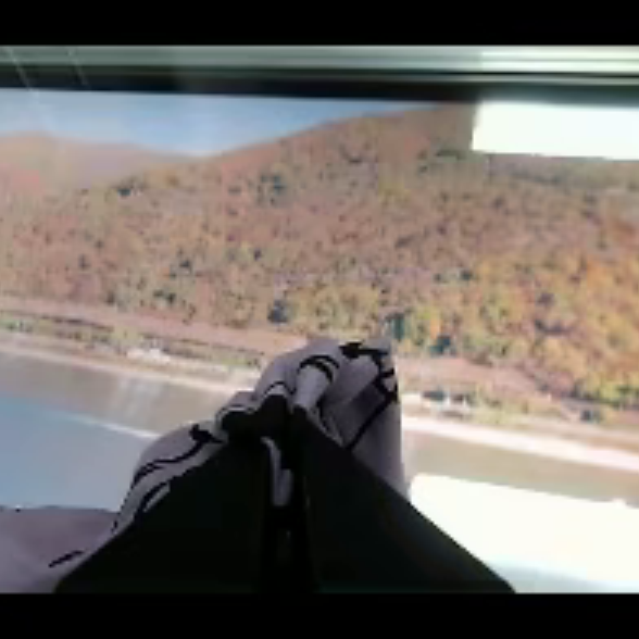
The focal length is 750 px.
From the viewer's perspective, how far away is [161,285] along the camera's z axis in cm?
90.1

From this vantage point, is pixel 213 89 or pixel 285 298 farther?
pixel 213 89

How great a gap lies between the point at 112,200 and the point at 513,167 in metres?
0.522

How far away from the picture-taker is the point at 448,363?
2.554 ft

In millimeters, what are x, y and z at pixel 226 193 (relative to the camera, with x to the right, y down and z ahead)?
(-122, -165, 986)

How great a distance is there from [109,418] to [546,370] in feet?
1.499

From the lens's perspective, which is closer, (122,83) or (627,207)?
(627,207)

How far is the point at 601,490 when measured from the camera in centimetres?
67.4

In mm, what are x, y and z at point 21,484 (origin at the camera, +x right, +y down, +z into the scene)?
(-310, 171, 755)

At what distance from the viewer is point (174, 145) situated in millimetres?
1063

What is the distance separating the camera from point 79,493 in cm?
73.9

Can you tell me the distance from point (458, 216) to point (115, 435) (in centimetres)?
47.0

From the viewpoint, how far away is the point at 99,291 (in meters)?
0.908

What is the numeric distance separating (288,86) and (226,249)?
0.321 m

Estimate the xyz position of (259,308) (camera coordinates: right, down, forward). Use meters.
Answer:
(-0.069, -0.013, 0.859)

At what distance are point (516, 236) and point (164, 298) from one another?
1.365ft

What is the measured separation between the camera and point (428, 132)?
1.009 m

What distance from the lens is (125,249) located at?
94.7cm

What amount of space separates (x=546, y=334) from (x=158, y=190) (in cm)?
53.7

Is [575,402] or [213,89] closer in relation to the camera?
[575,402]

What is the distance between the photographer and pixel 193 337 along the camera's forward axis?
844 millimetres
